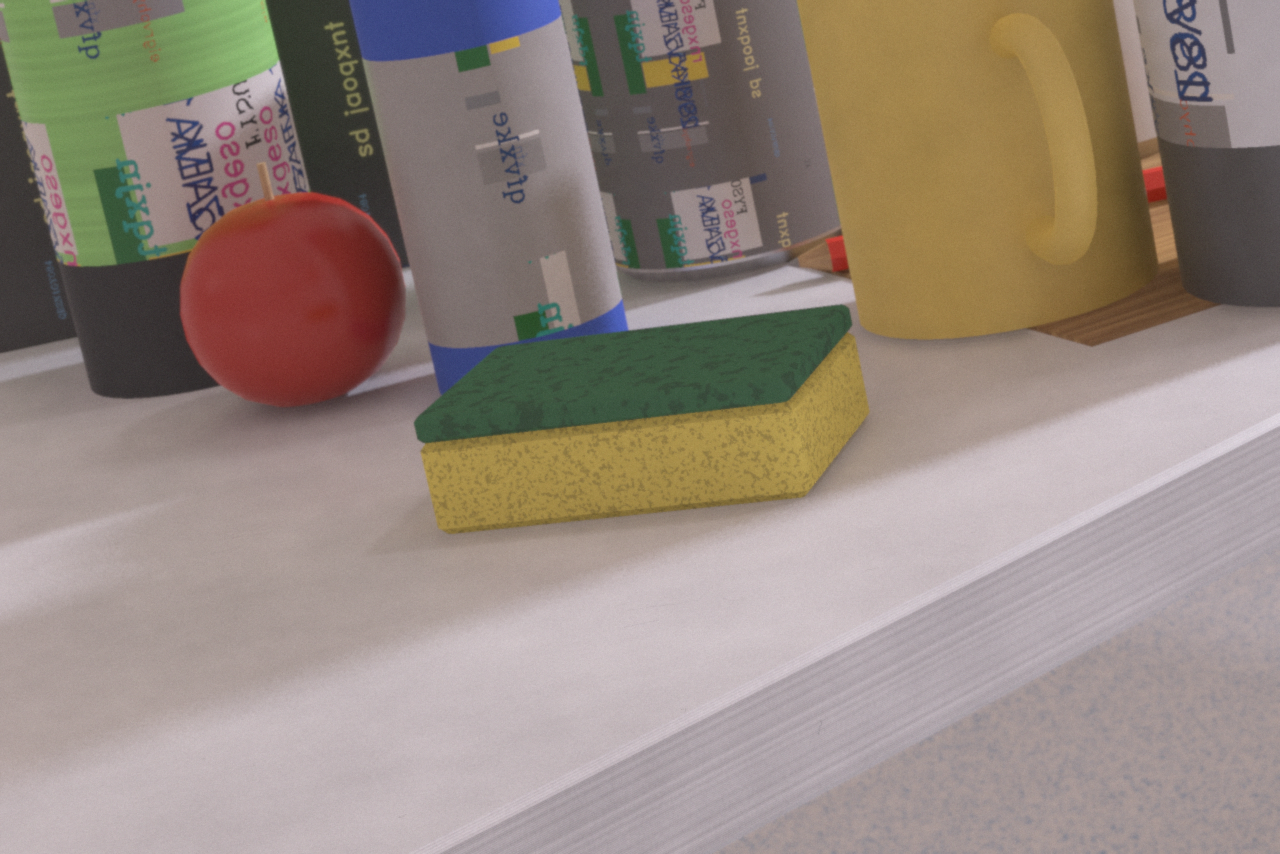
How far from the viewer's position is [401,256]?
1109 mm

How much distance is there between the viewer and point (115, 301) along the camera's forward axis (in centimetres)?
100.6

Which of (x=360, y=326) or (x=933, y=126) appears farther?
(x=360, y=326)

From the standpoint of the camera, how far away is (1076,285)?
882 millimetres

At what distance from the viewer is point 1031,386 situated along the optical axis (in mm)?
834

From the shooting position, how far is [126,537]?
87.2cm

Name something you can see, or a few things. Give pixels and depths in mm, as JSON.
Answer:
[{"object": "sponge", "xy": [644, 421], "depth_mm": 791}]

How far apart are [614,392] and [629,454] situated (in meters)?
0.014

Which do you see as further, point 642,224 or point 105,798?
point 642,224

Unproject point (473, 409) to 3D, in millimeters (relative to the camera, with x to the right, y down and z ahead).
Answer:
(-38, -4, 806)

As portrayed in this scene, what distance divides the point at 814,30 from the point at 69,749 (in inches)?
11.14

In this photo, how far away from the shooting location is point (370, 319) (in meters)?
0.943

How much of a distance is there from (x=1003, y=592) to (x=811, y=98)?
1.021ft

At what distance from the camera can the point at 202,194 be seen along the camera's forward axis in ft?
3.264

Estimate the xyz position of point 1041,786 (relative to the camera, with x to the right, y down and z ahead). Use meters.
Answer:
(0.337, 0.302, 2.962)

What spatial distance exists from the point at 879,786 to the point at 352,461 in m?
2.178

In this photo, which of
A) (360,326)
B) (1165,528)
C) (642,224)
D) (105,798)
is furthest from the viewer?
(642,224)

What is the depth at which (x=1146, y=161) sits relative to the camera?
3.392 ft
